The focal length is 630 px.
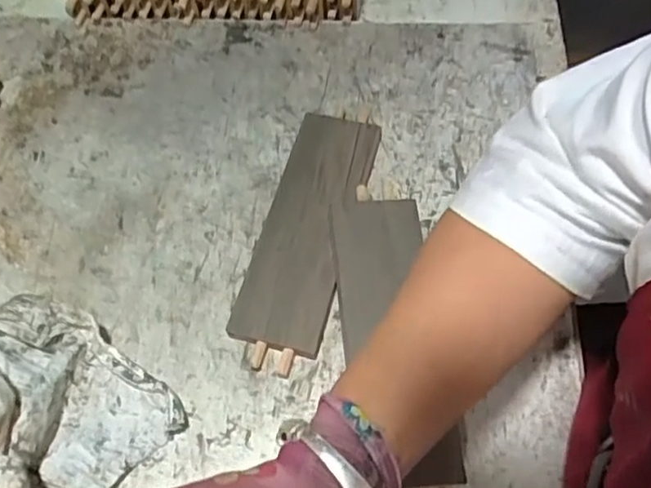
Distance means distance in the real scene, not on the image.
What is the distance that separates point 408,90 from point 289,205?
0.15 meters

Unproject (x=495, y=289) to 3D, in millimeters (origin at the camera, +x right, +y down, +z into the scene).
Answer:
(79, 21, 298)

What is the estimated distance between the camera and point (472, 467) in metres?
0.41

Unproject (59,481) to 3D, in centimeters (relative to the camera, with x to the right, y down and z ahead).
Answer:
(-17.1, 15.2, 39.9)

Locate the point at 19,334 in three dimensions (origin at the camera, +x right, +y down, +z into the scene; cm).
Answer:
(-22.1, 6.5, 44.9)

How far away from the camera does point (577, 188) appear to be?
0.30 meters

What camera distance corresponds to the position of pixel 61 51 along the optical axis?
0.62 m

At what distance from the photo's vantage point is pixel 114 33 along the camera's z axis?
2.070ft

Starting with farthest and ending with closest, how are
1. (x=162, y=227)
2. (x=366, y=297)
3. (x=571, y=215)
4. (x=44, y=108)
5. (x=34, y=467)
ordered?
(x=44, y=108)
(x=162, y=227)
(x=366, y=297)
(x=34, y=467)
(x=571, y=215)

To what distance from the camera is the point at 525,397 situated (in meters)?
0.43

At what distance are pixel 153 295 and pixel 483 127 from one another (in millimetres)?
305

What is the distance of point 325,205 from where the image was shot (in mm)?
518

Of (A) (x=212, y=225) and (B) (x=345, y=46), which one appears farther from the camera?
(B) (x=345, y=46)

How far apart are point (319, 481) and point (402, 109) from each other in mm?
386

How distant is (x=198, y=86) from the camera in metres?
0.59

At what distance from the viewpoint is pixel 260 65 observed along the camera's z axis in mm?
609

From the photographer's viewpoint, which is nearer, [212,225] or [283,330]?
[283,330]

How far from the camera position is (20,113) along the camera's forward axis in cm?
58.3

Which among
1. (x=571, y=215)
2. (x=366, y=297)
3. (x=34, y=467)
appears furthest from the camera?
(x=366, y=297)

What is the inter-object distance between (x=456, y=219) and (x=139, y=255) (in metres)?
0.28

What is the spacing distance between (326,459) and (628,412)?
13.7 centimetres

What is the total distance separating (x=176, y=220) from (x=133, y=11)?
0.867 feet

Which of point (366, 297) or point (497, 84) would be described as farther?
point (497, 84)
